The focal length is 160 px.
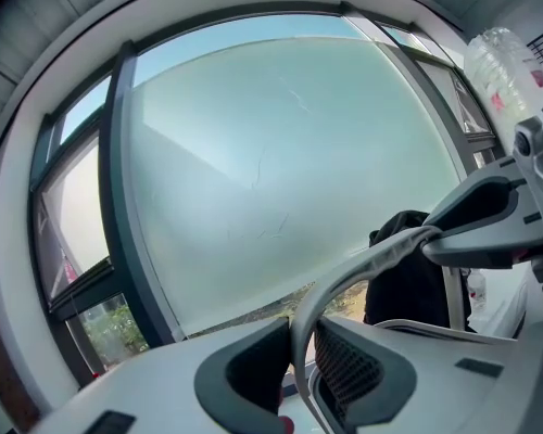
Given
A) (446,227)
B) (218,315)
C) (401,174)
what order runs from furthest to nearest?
(401,174) > (218,315) > (446,227)

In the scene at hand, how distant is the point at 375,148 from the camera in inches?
23.92

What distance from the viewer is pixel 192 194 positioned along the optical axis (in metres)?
0.584

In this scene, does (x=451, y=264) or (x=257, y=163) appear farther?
(x=257, y=163)

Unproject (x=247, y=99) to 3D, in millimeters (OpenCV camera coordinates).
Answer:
(-117, -503, 642)

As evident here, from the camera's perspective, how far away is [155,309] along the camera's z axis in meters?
0.456

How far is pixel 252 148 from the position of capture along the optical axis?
0.605m

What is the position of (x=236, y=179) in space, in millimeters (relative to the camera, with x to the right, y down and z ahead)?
(-126, -133, 587)

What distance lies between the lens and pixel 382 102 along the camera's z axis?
0.653m

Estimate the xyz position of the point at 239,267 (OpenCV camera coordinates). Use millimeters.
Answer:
(-111, 168, 540)

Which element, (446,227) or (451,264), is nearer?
(451,264)

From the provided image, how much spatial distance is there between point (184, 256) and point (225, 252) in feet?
0.511

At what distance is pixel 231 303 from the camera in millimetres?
522

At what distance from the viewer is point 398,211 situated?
56.6 cm

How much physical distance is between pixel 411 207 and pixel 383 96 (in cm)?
62.8

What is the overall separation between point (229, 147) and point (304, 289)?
0.589 m

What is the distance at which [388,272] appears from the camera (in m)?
0.320

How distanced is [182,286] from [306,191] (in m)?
0.561

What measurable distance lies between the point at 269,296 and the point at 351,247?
0.340m

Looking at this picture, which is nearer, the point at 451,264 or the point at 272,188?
the point at 451,264

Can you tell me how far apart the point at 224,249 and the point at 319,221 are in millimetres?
343

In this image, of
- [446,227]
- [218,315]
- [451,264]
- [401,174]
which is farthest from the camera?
[401,174]

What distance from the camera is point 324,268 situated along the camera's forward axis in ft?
1.743
